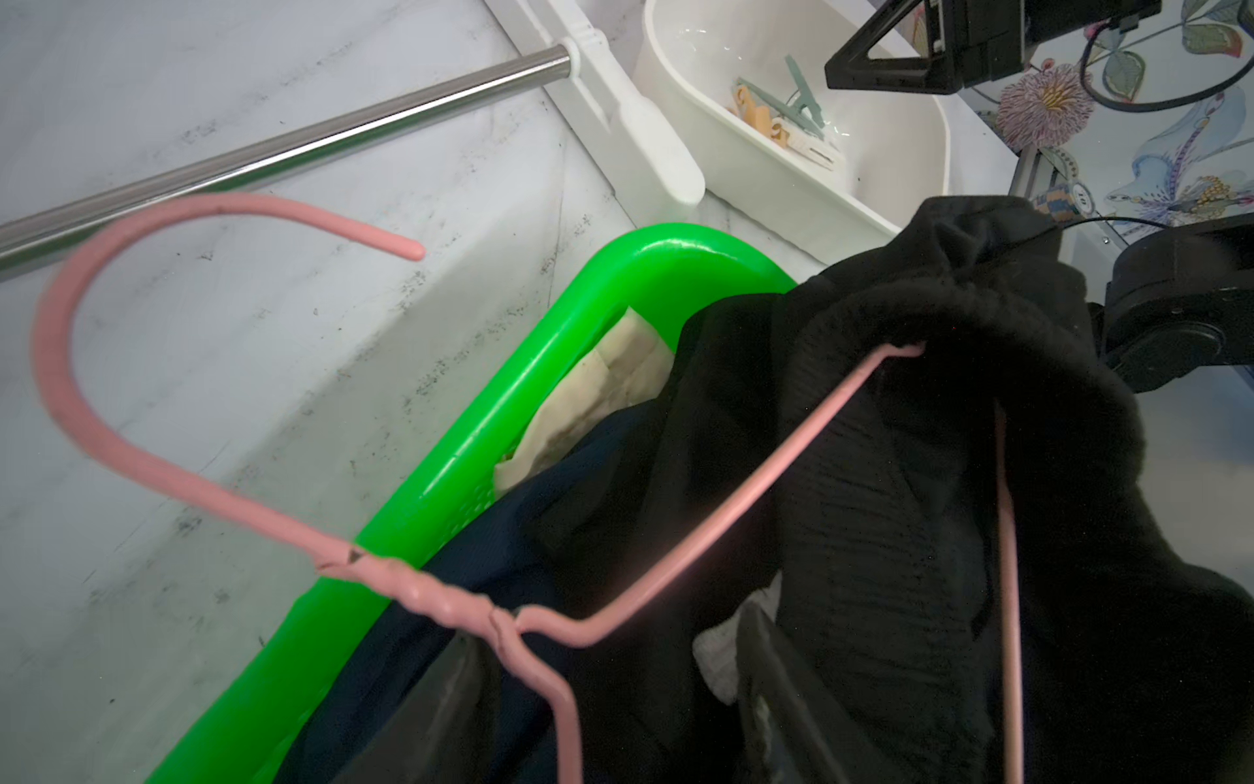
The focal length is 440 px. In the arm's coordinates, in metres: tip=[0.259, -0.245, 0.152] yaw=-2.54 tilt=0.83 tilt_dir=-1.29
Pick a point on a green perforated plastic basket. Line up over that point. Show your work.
Green perforated plastic basket: at (663, 270)
Where the gripper would land: (530, 574)
Offset right in the picture ≈ 0.036 m
Offset up in the picture ≈ 0.118 m
Picture right, in the arm's axes = (cos(yaw), sin(yaw)) = (cos(-2.54), sin(-2.54)) = (-0.824, -0.566)
Picture up, in the arm's axes = (-sin(yaw), cos(yaw)) = (0.566, -0.824)
Move = offset right * picture right + offset up * picture up = 0.036 * (-0.824, -0.566) + 0.118 * (0.566, -0.824) = (0.037, -0.118) m
New position = tip + move = (0.259, -0.245) + (0.037, -0.118) = (0.296, -0.363) m
Distance to move = sqrt(0.037^2 + (-0.118)^2) = 0.124 m
Lined up before the move (within 0.02 m)? 0.124 >= 0.02, so no
